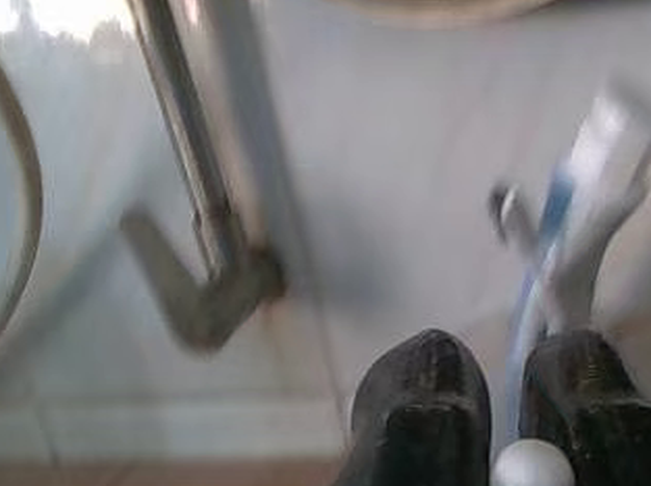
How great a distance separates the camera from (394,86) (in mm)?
374

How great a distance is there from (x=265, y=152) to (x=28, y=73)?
125mm

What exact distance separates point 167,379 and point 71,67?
16.8 centimetres

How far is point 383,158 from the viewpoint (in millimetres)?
387

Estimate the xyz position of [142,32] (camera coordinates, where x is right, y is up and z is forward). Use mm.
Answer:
(-74, 87, 368)

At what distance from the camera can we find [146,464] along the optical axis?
48.6cm

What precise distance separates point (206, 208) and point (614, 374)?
12.44 inches

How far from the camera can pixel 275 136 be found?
1.320ft

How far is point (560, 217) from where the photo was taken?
28.2 cm

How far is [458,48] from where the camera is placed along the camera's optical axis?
0.36m

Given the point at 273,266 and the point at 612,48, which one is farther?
the point at 273,266

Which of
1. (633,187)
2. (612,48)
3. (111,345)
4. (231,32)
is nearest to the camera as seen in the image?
(633,187)

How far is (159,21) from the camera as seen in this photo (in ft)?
1.21

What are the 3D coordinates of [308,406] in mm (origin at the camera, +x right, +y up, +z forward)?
(-8, -87, 446)

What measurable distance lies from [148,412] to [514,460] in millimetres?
436

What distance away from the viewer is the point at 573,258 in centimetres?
28.8

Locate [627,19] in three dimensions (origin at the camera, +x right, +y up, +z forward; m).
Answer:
(0.121, 0.090, 0.330)

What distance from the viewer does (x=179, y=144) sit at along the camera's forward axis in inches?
15.03

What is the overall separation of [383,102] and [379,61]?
0.02 metres

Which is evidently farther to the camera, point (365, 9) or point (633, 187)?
point (365, 9)

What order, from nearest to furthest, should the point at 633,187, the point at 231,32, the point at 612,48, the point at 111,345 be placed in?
1. the point at 633,187
2. the point at 612,48
3. the point at 231,32
4. the point at 111,345

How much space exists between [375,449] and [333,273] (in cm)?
34.7
